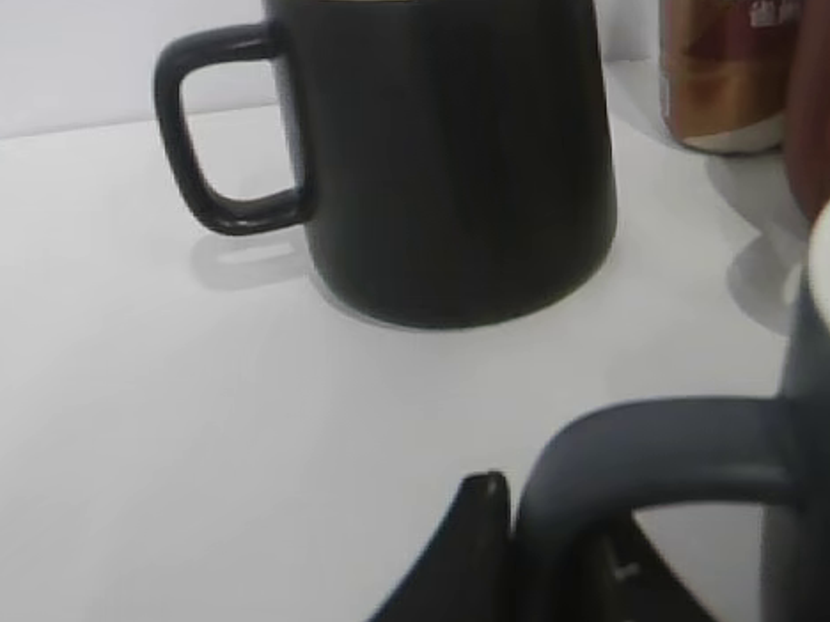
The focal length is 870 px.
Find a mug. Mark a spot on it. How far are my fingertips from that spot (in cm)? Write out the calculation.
Where the fingertips would meet: at (532, 535), depth ≈ 12.0 cm
Mug: at (431, 38), depth ≈ 18.8 cm
Ahead = object depth − fingertip depth = 18.8 − 12.0 = 6.8 cm
Right of the fingertips ≈ -2.0 cm
Down from the fingertips ≈ -8.9 cm
Straight-line distance = √(ahead² + right² + down²) = √(6.8² + (-2.0)² + (-8.9)²) = 11.4 cm
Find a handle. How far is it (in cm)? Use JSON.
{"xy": [242, 43], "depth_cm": 21.1}
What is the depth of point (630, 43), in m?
0.379
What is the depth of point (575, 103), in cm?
21.3
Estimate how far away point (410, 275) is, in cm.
21.7
